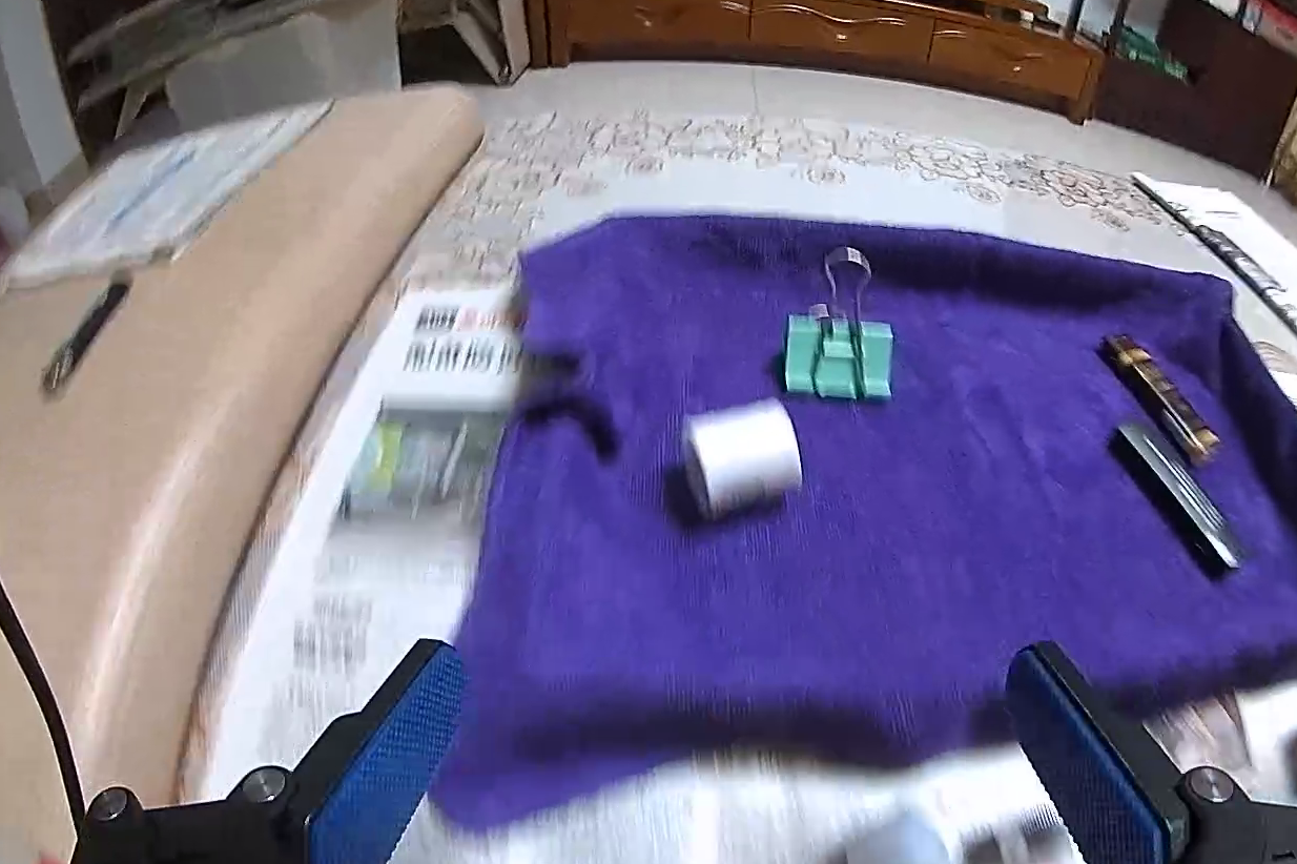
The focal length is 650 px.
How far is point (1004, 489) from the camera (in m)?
0.227
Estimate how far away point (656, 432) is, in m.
0.232
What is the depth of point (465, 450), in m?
0.229
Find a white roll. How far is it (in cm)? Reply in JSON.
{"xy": [738, 455], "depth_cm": 19.7}
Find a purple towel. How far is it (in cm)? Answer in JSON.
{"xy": [966, 517], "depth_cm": 21.8}
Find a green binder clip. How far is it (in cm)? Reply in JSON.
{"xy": [831, 355], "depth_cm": 24.6}
